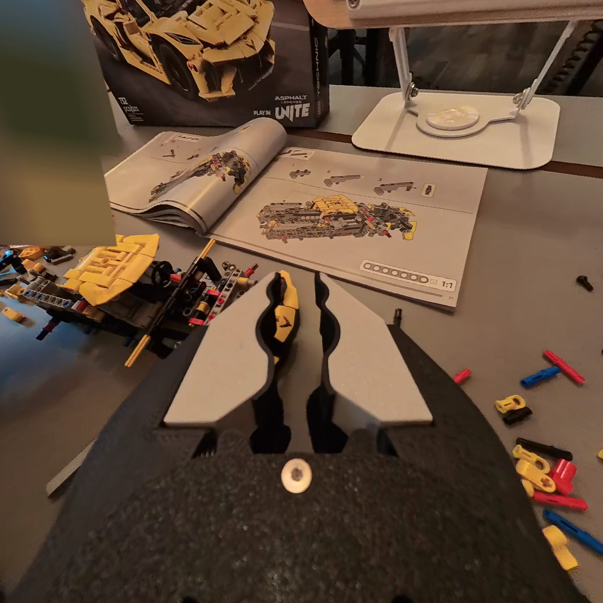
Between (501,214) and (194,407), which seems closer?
(194,407)

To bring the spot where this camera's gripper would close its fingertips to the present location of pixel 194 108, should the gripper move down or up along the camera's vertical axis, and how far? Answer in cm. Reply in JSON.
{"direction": "up", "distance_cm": 30.7}

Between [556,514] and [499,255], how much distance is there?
0.18 m

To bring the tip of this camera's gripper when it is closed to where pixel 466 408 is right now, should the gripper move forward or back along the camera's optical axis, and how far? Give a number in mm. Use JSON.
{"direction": "back", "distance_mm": 86}

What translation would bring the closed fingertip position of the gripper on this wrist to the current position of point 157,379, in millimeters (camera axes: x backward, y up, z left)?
(78, -38, 41)

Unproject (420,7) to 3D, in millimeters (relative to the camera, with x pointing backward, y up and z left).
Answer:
(-205, 238, -97)

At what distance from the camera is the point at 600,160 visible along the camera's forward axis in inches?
10.34

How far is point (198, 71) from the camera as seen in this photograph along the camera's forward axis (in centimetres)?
37.5

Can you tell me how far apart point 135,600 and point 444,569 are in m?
0.05

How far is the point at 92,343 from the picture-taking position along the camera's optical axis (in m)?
0.23

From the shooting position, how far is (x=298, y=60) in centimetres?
32.3

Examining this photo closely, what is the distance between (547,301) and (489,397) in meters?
0.09

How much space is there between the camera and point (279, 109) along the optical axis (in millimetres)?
377

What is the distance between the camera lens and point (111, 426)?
2.45 inches

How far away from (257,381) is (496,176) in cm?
33.9

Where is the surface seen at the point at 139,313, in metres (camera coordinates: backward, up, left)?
(-0.219, -0.010, 0.140)

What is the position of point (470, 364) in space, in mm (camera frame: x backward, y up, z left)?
(-176, -44, -118)

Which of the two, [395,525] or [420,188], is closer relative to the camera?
[395,525]

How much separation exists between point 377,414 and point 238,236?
9.86 inches

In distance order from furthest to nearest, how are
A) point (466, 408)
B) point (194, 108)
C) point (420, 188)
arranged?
point (194, 108) > point (420, 188) > point (466, 408)

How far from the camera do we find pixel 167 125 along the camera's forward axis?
0.47 m

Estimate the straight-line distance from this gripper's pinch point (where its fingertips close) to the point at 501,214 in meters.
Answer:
0.22

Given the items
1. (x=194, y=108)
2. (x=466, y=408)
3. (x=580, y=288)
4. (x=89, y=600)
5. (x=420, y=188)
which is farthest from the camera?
(x=194, y=108)

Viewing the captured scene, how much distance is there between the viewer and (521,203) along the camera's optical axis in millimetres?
247

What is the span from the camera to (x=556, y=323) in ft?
0.60

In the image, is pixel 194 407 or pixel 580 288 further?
pixel 580 288

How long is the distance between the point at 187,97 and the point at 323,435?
0.53 metres
